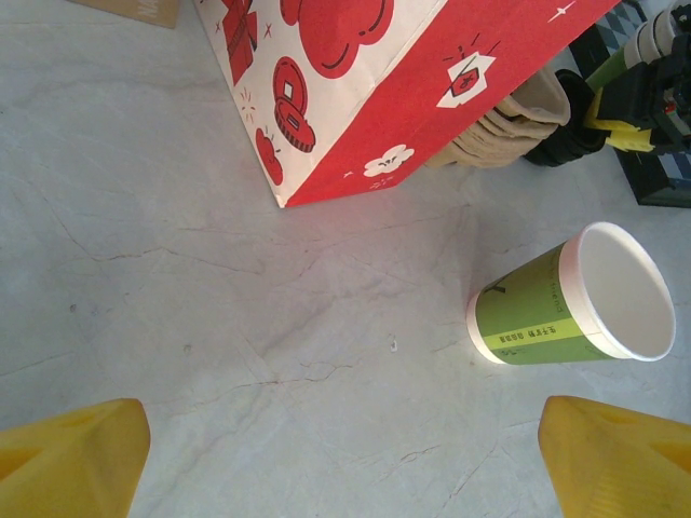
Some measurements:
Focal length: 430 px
| fingertip plane to the lidless cup near (541, 318) (centimetres) | 15.2 |
| the lidless cup near (541, 318) horizontal side vs hand | right |
